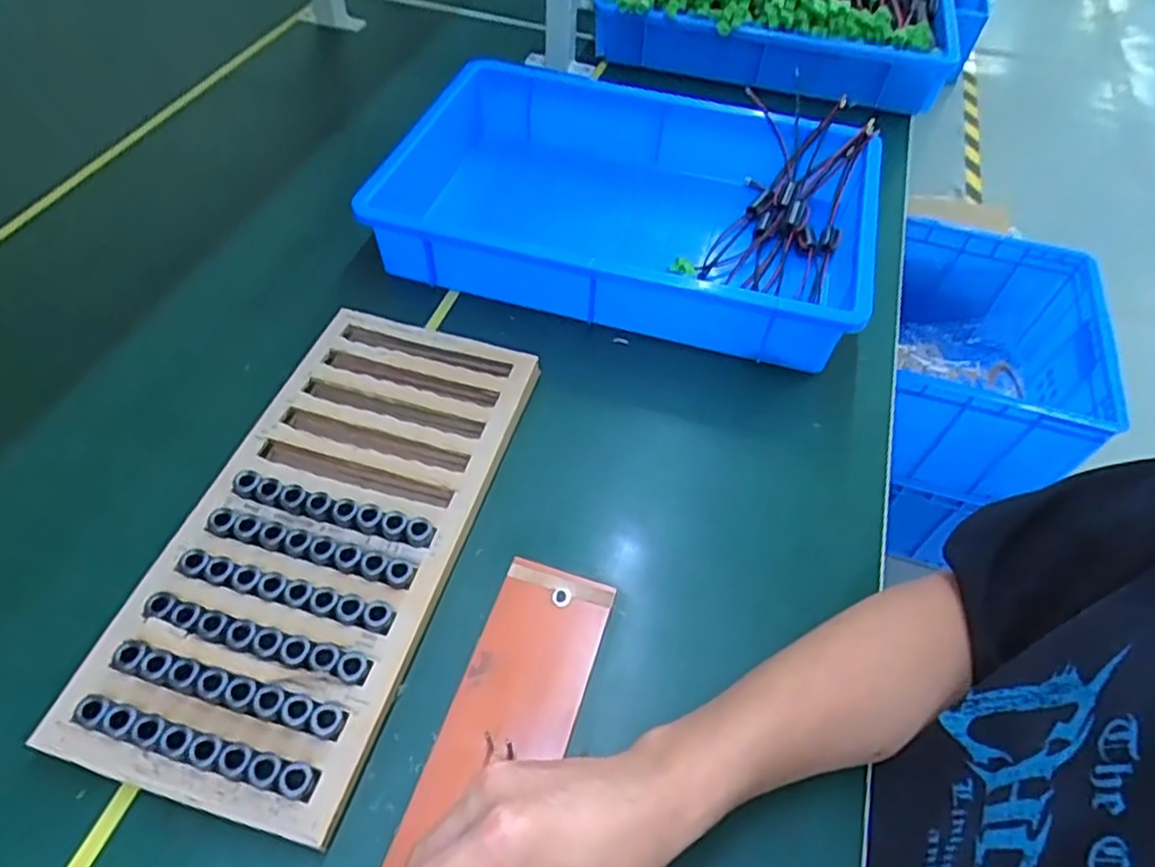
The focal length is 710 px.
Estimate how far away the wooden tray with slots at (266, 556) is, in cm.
48.1
